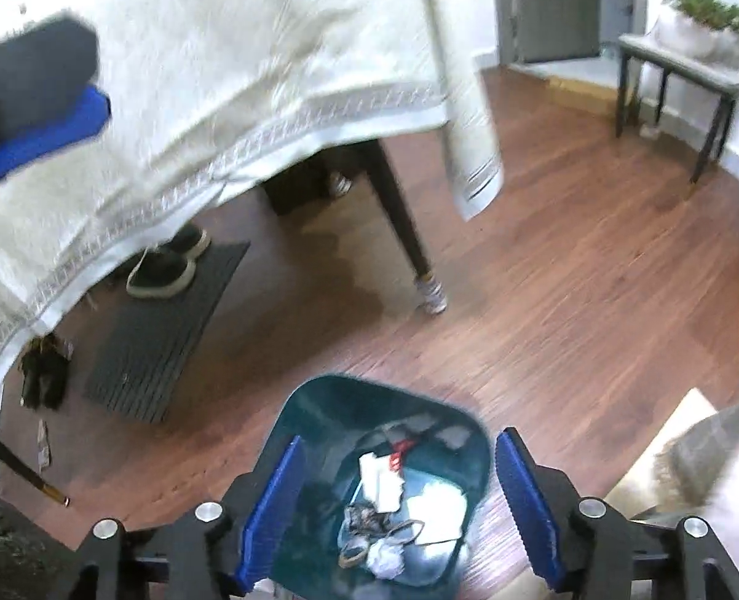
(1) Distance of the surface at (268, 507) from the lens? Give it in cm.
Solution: 8.1 cm.
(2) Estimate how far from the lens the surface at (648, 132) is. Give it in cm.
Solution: 108.8 cm.
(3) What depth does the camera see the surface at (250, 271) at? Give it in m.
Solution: 0.976 m.
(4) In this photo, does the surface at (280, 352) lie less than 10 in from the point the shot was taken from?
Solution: No.
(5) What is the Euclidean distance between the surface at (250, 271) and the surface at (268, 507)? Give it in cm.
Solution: 95.0 cm.
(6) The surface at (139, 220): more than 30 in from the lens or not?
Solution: No.
